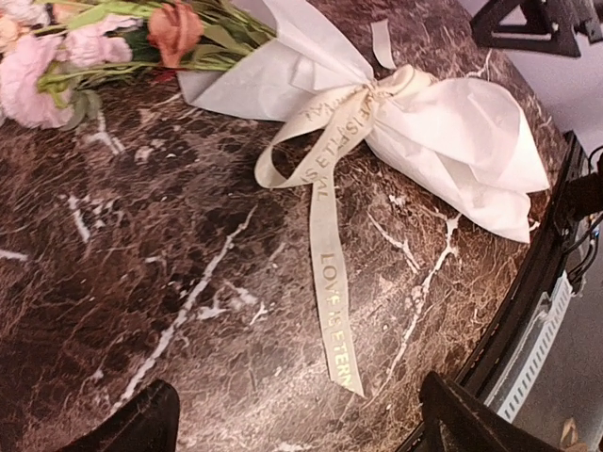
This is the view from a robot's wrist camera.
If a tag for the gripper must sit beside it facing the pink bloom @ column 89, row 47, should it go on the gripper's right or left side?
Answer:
left
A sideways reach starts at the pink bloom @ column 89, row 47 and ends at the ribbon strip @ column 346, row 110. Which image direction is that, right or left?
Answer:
right
